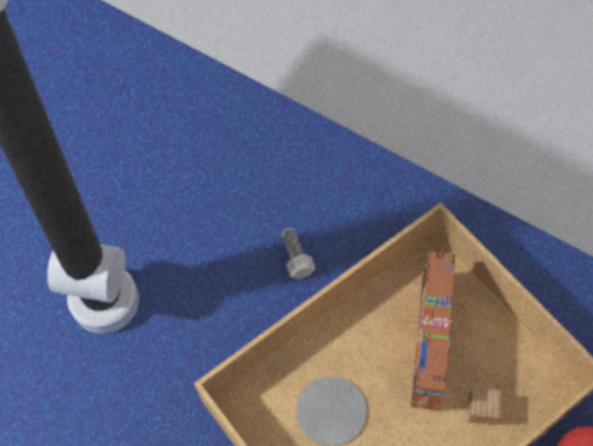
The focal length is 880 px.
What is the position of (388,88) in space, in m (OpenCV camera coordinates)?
(0.259, -0.380, 2.501)

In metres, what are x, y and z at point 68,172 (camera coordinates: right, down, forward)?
(-0.239, -0.053, 0.925)

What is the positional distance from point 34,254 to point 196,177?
0.834ft

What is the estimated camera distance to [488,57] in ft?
8.333

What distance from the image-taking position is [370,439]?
1109mm

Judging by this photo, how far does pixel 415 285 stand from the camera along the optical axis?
1203 mm

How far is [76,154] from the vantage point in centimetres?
131.8

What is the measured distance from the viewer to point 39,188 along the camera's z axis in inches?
35.59

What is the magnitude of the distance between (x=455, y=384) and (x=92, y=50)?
2.509ft

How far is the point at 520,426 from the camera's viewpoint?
3.648 ft

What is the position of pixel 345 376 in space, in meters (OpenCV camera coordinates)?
(0.063, 0.199, 1.148)

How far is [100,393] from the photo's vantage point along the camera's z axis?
114.9cm

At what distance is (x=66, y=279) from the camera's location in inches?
42.52

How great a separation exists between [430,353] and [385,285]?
160 millimetres

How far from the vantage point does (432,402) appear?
1092 millimetres
